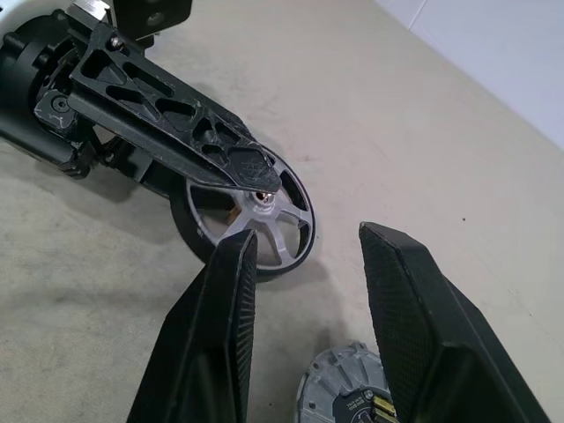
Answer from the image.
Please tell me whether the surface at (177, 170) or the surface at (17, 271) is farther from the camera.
The surface at (17, 271).
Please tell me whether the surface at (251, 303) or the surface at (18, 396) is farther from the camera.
The surface at (18, 396).
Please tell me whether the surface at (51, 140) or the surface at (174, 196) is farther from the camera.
The surface at (174, 196).
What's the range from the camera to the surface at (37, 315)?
About 14.2 cm.
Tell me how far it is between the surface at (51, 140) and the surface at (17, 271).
About 6.8 cm.
